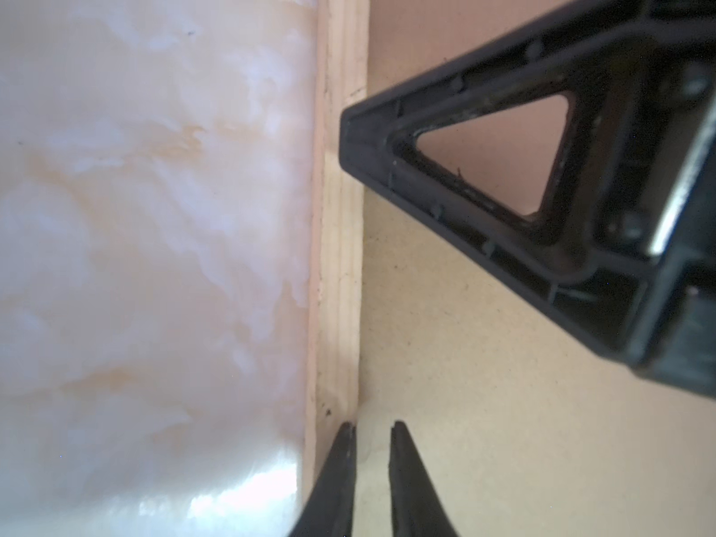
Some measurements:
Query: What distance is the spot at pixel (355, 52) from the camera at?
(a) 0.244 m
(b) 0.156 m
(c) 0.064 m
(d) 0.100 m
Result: (d) 0.100 m
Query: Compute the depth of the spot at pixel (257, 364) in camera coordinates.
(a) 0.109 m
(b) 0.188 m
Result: (a) 0.109 m
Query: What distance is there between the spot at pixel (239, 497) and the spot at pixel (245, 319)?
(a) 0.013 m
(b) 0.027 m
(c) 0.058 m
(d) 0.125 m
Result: (c) 0.058 m
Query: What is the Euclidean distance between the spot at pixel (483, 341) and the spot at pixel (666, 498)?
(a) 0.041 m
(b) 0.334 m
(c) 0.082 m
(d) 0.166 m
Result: (d) 0.166 m
